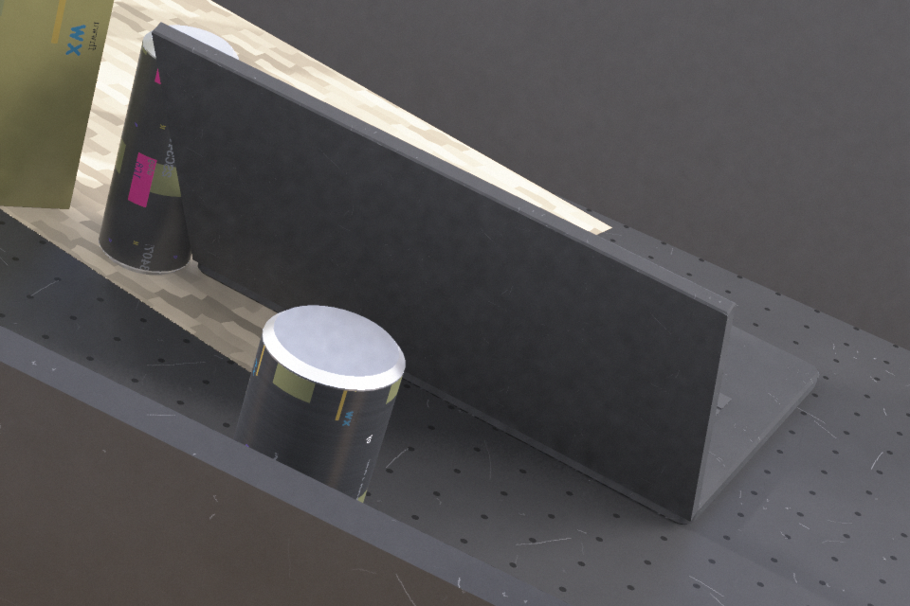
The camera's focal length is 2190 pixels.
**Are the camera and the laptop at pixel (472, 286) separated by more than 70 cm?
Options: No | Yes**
Yes

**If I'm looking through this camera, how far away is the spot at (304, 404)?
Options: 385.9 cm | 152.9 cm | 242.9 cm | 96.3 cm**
96.3 cm

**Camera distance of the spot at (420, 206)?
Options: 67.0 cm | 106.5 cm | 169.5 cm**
106.5 cm

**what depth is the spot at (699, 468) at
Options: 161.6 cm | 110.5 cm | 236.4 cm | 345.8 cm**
110.5 cm

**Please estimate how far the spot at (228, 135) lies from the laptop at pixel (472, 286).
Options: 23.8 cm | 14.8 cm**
14.8 cm

